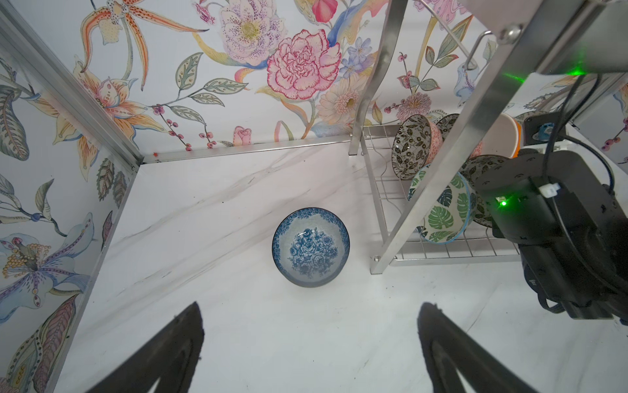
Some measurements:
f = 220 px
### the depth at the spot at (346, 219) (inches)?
Estimated at 17.2 inches.

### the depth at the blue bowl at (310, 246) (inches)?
Estimated at 14.8 inches.

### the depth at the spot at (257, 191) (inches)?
Estimated at 18.7 inches.

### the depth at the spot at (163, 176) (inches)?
Estimated at 19.8 inches.

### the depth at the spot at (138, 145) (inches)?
Estimated at 21.2 inches.

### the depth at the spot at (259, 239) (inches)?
Estimated at 16.4 inches.

